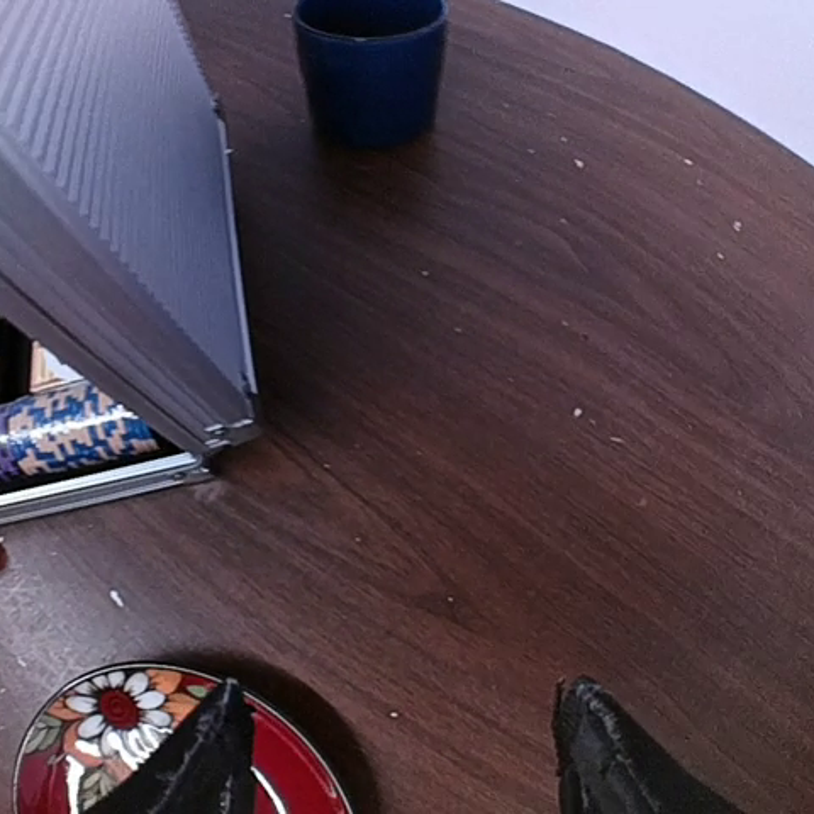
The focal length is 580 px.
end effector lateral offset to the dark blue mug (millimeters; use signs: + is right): -15
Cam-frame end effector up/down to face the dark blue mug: up
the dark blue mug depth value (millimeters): 260
